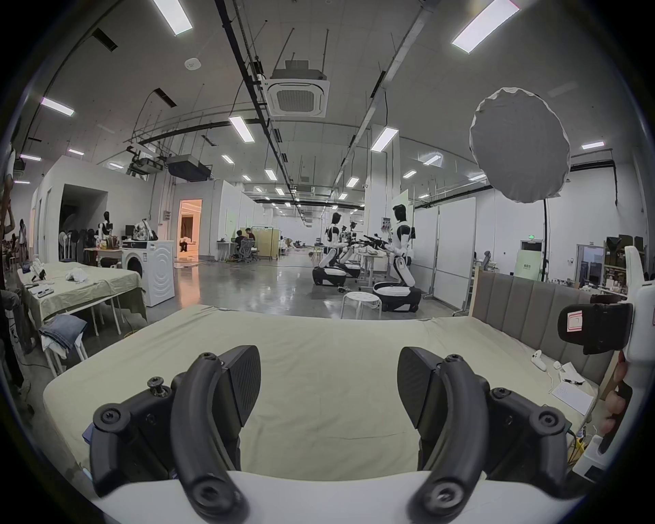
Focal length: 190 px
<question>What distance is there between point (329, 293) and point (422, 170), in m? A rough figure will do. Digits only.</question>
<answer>7.8</answer>
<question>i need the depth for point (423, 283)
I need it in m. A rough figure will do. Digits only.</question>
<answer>3.7</answer>
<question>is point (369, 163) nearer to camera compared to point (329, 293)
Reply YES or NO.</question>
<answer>NO</answer>
